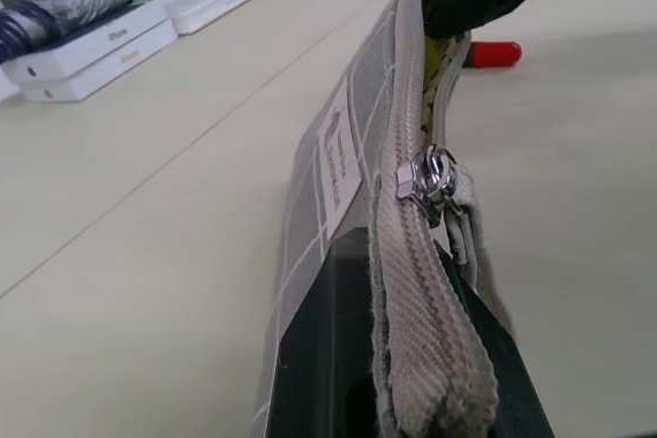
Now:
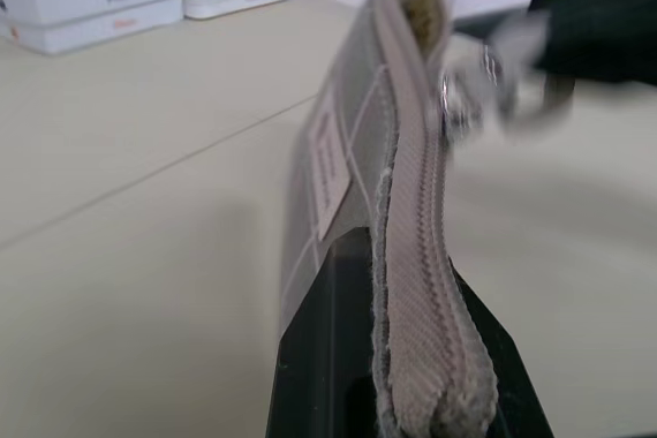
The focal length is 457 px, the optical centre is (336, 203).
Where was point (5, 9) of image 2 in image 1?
[34, 75]
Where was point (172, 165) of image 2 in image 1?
[196, 140]
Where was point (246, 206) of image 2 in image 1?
[262, 148]
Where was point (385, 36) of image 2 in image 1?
moved
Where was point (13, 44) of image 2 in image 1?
[49, 103]
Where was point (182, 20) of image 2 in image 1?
[177, 38]
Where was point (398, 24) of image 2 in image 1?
moved
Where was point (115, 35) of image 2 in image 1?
[126, 68]
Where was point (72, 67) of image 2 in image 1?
[99, 103]
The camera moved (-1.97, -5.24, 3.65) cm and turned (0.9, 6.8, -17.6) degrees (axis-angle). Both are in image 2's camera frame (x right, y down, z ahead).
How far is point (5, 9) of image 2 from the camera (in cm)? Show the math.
Match in image 1: (34, 75)
Lens distortion: small
With the camera's turn undone = (34, 75) rotated by (-0.9, -6.8, 17.6) degrees = (11, -29)
Disparity in y = -29 - 9 = -38 px
Pixels from centre = -29 - 203 = -232 px
Depth = (focal length · move down - pixels from centre · move ahead) / disparity = (457 · (-5.24) - (-232) · 3.65) / (-38) = (-2394.68 - (-846.8)) / (-38) = -1547.88 / (-38) = 40.7 cm
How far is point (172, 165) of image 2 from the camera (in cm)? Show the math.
Match in image 1: (196, 140)
Lens distortion: small
With the camera's turn undone = (196, 140) rotated by (-0.9, -6.8, 17.6) degrees = (162, 95)
Disparity in y = 95 - 165 = -70 px
Pixels from centre = 95 - 203 = -108 px
Depth = (focal length · move down - pixels from centre · move ahead) / disparity = (457 · (-5.24) - (-108) · 3.65) / (-70) = (-2394.68 - (-394.2)) / (-70) = -2000.48 / (-70) = 28.6 cm
